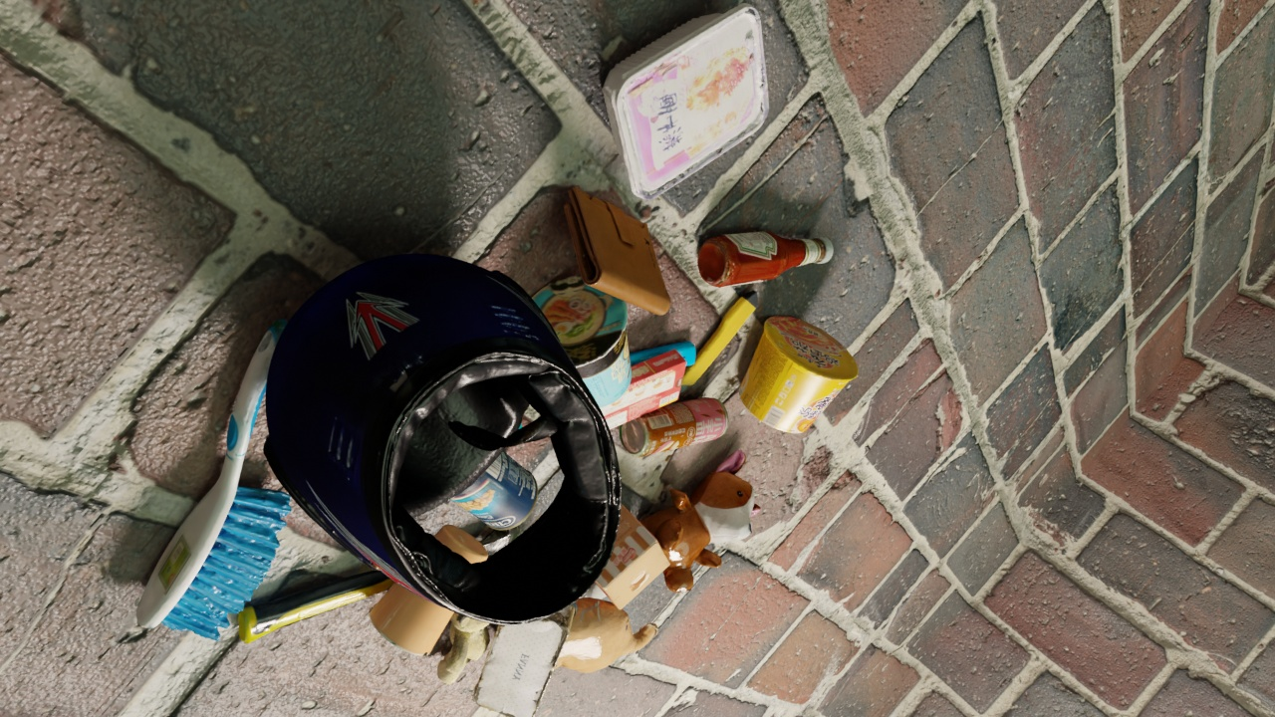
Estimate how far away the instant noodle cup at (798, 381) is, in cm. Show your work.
Edge pixels: (825, 332), (751, 414)
True size across the view ≈ 14.8 cm
Size in the image = √((825 − 751)² + (414 − 332)²) = 110 px
Focal length ≈ 910 px
Distance = focal length × true size ÷ size in the image = 910 × 14.8 ÷ 110 = 122.4 cm
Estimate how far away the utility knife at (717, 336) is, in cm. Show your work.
Edge pixels: (755, 291), (682, 386)
True size across the view ≈ 15.2 cm
Size in the image = √((755 − 682)² + (386 − 291)²) = 120 px
Distance = focal length × true size ÷ size in the image = 910 × 15.2 ÷ 120 = 115.3 cm
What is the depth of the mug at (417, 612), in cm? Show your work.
Edge pixels: (462, 529), (392, 643)
True size across the view ≈ 14.3 cm
Size in the image = √((462 − 392)² + (643 − 529)²) = 134 px
Distance = focal length × true size ÷ size in the image = 910 × 14.3 ÷ 134 = 97.1 cm
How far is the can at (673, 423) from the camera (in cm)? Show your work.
Edge pixels: (620, 439), (726, 412)
True size across the view ≈ 14.0 cm
Size in the image = √((726 − 620)² + (439 − 412)²) = 109 px
Distance = focal length × true size ÷ size in the image = 910 × 14.0 ÷ 109 = 116.9 cm
